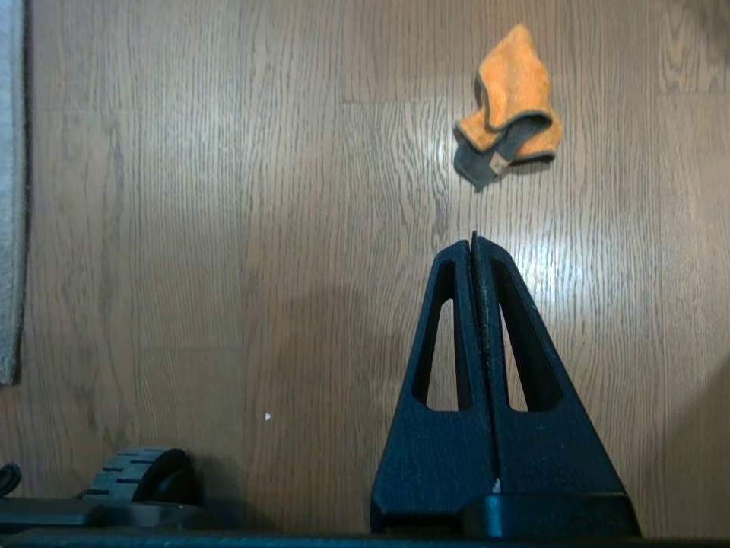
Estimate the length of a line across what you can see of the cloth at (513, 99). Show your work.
Real size ≈ 11.4 cm
Edge pixels: (455, 124), (549, 85)
Size in pixels = sqrt((549 - 455)^2 + (124 - 85)^2) = 102 px
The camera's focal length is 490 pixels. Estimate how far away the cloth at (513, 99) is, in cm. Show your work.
Distance from the camera = focal length * real size / size in pixels = 490 * 11.4 / 102 = 54.8 cm
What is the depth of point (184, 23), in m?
0.610
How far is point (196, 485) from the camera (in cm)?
57.9
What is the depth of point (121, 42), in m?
0.611
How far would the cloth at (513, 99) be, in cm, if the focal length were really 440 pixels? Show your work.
Distance from the camera = focal length * real size / size in pixels = 440 * 11.4 / 102 = 49.2 cm
